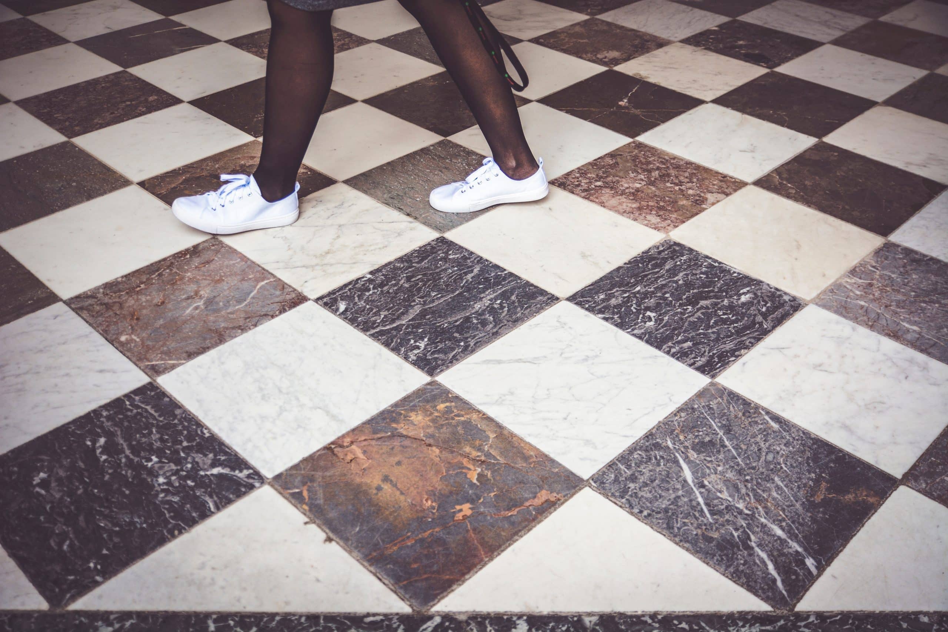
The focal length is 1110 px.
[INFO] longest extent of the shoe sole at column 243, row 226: 0.23 m
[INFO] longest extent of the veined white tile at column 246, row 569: 0.43 m
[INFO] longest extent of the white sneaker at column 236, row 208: 0.24 m
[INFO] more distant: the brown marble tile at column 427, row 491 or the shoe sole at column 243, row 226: The shoe sole
